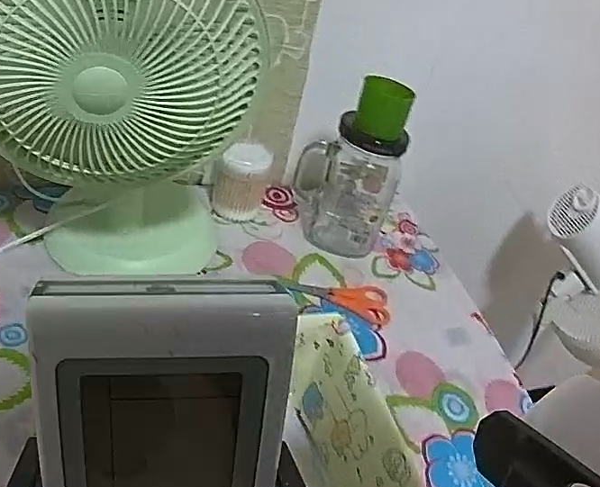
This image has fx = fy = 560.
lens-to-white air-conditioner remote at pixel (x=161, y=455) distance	9 centimetres
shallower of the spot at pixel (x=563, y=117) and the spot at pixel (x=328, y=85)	The spot at pixel (x=328, y=85)
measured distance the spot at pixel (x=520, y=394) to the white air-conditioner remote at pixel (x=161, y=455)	51 centimetres
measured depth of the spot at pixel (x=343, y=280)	57 centimetres
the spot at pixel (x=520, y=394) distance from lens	51 centimetres
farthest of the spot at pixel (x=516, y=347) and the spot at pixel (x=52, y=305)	The spot at pixel (x=516, y=347)
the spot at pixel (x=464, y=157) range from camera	78 centimetres
